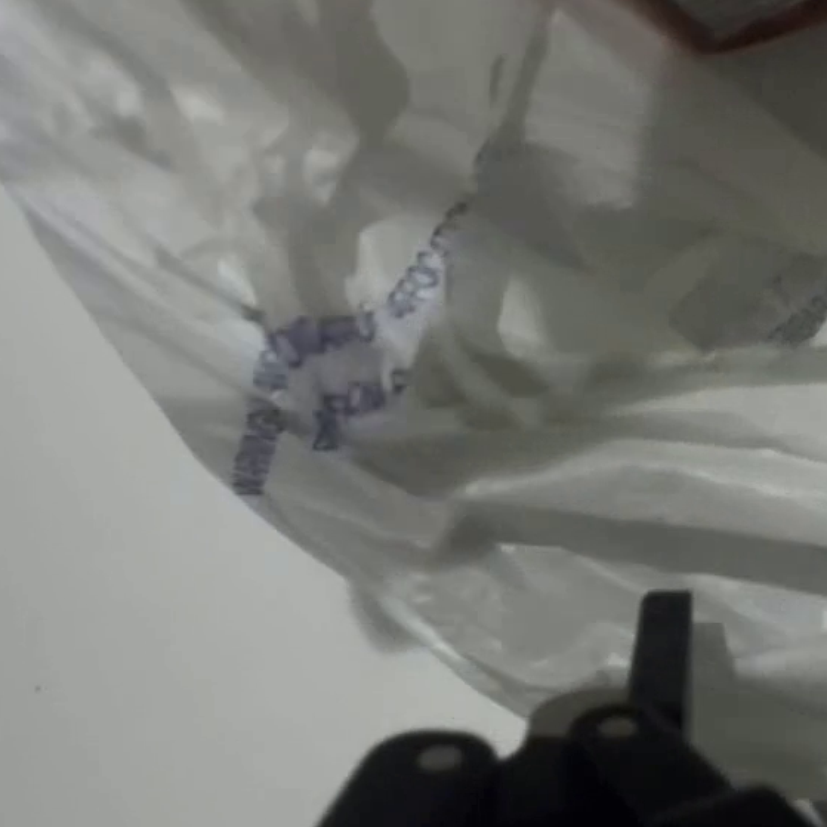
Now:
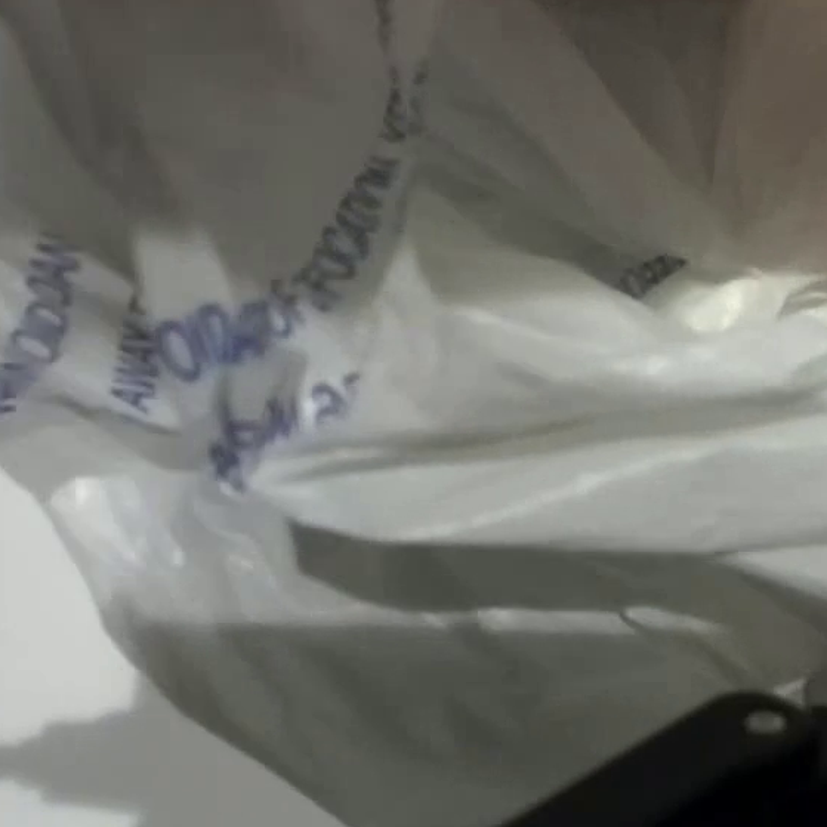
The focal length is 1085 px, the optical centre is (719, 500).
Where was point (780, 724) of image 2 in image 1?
on the gripper
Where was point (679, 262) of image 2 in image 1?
out of view
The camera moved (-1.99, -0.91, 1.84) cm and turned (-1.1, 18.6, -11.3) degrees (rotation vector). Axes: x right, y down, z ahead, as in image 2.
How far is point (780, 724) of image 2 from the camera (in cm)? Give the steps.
In image 1: it moves with the camera, so can't triangulate
Estimated depth ≈ 11.9 cm
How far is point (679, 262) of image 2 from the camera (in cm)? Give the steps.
In image 1: out of view, so can't triangulate
Estimated depth ≈ 16.7 cm
